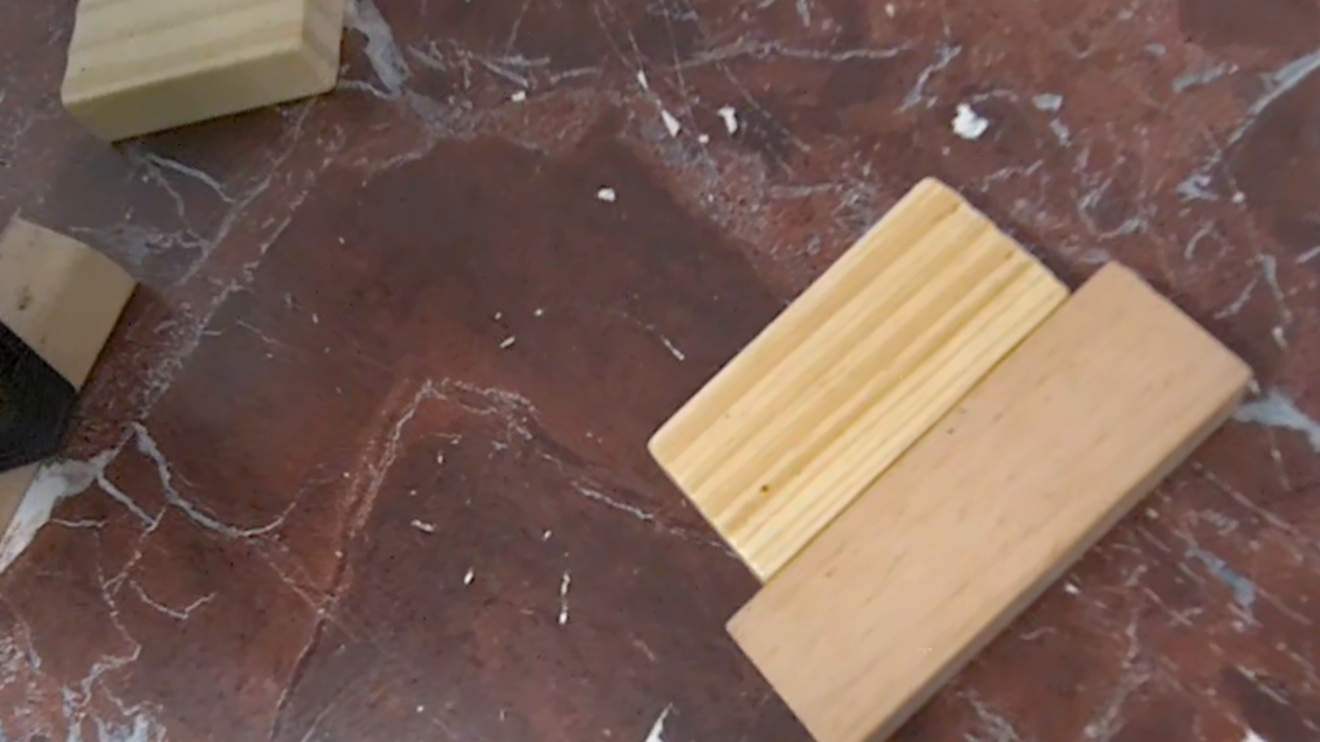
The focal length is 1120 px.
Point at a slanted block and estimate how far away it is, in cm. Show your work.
Location: (210, 38)
Opposite edges: (66, 69), (344, 4)
Span in pixels = sqrt((344 - 66)^2 + (69 - 4)^2) = 285 px
Actual span: about 6.4 cm
Distance = focal length * actual span / span in pixels = 1120 * 6.4 / 285 = 25.2 cm
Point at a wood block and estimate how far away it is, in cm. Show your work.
Location: (1112, 389)
Opposite edges: (785, 699), (1188, 319)
Span in pixels = sqrt((1188 - 785)^2 + (699 - 319)^2) = 554 px
Actual span: about 7.5 cm
Distance = focal length * actual span / span in pixels = 1120 * 7.5 / 554 = 15.2 cm
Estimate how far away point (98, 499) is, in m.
0.226
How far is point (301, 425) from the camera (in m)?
0.216
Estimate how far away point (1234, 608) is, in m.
0.157
